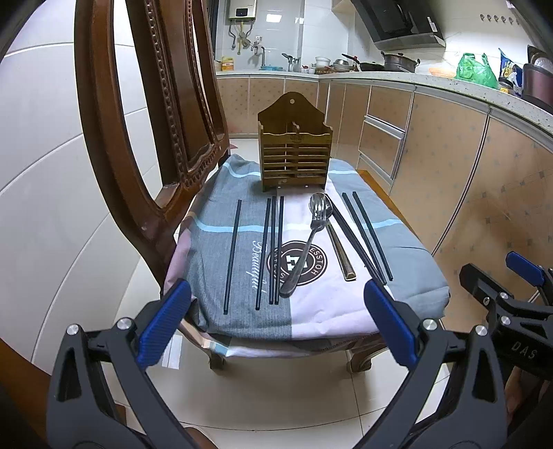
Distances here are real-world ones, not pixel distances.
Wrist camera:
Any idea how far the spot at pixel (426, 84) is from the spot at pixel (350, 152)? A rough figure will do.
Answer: 81cm
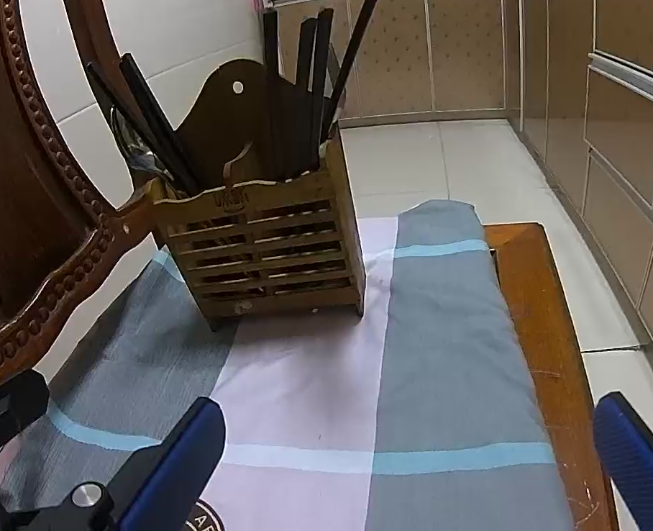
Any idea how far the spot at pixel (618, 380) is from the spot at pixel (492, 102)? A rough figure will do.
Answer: 173cm
